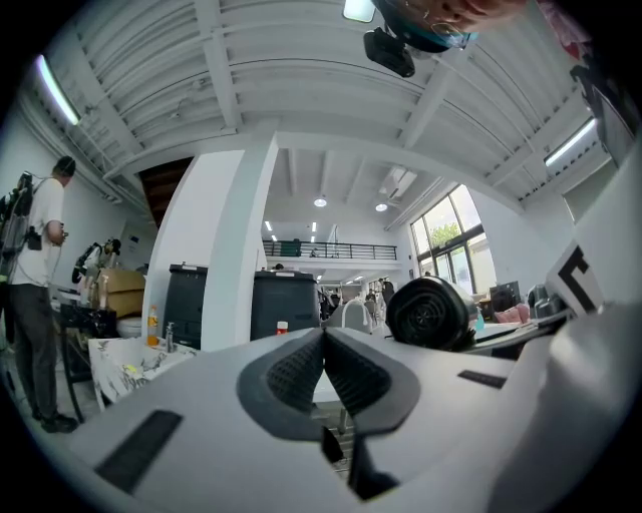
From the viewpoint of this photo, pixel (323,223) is 6433 millimetres away.
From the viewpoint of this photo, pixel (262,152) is 1043 millimetres away.
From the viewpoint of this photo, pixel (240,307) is 725 millimetres away.
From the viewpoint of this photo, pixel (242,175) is 953 millimetres away.
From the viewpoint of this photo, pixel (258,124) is 1174 millimetres away.
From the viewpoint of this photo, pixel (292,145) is 1339 millimetres away.
